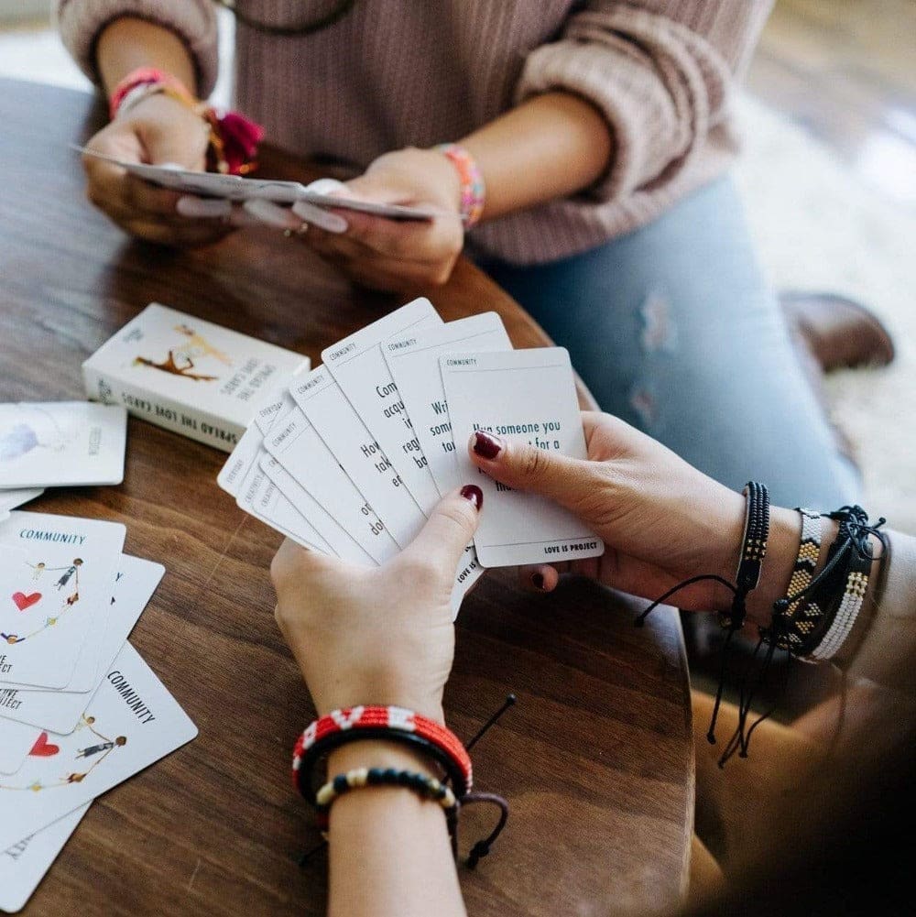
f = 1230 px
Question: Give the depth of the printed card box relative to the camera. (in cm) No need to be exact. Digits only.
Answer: 58

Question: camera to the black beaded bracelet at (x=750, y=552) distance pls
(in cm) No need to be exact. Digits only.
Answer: 53

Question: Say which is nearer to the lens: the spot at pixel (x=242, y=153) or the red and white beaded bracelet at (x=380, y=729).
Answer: red and white beaded bracelet at (x=380, y=729)

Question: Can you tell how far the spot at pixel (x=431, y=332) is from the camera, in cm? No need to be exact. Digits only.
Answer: 55

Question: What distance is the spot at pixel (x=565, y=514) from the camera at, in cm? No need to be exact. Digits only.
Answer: 53

